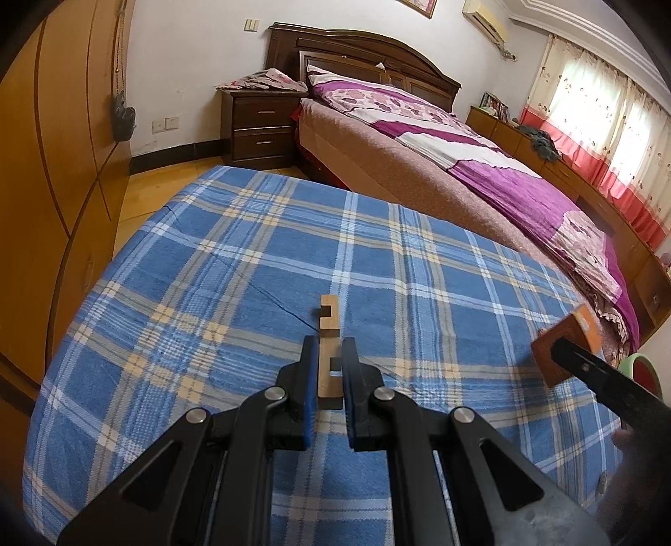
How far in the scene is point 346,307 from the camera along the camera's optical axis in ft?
0.556

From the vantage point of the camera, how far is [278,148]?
4.581 ft

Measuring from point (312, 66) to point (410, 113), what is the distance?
72.2 centimetres

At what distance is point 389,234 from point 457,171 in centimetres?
72.8

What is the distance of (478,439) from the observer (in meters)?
0.050

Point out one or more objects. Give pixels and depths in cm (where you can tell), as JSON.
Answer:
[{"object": "plaid cloth", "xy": [209, 273], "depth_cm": 16.3}, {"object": "bed", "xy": [419, 159], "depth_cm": 82.7}, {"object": "dark nightstand", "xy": [260, 130], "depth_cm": 125.6}, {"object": "box", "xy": [545, 355]}]

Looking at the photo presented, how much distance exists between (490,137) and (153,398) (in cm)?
349.5

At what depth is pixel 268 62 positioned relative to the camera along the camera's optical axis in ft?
3.934

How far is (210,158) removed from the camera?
1.487 metres

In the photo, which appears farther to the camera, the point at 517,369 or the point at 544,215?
the point at 544,215

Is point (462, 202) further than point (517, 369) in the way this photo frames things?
Yes

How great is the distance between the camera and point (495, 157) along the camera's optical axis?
4.029 ft

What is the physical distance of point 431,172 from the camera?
780 millimetres

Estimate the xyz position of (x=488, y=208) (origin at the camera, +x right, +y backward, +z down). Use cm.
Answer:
(48.1, -66.9, -21.4)

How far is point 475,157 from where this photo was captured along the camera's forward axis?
990mm

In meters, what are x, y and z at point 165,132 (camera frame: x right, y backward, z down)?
(-1.059, -1.180, -0.919)

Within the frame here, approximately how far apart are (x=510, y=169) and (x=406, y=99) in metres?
0.997

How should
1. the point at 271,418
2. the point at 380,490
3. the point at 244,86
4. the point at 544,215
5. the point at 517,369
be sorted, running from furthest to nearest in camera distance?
1. the point at 244,86
2. the point at 544,215
3. the point at 517,369
4. the point at 380,490
5. the point at 271,418
